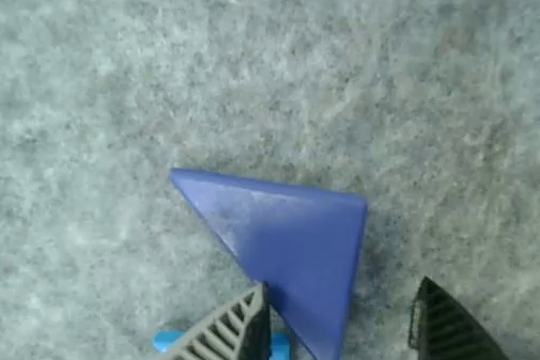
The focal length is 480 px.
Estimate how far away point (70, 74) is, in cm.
10.6
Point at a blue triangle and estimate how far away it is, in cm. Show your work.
Pixel: (293, 236)
Endpoints: (249, 275), (350, 194)
Apparent size = sqrt((350 - 249)^2 + (275 - 194)^2) = 129 px
Physical size: about 2.9 cm
Distance = focal length * physical size / apparent size = 480 * 2.9 / 129 = 10.8 cm
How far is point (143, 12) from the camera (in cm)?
10.4
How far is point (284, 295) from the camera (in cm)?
11.0
